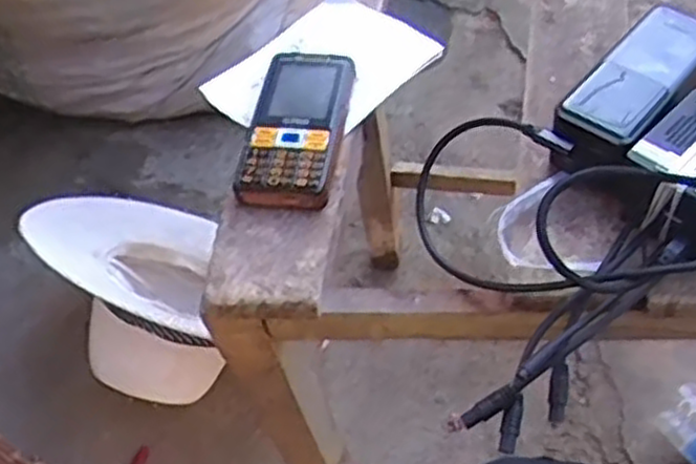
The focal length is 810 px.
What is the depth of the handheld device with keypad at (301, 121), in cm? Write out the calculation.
Edges: (313, 53), (276, 207)
True size ≈ 10.4 cm
Size in pixels = √((313 − 276)² + (207 − 53)²) = 158 px
Distance from the camera = focal length × true size ÷ size in pixels = 810 × 10.4 ÷ 158 = 53.3 cm
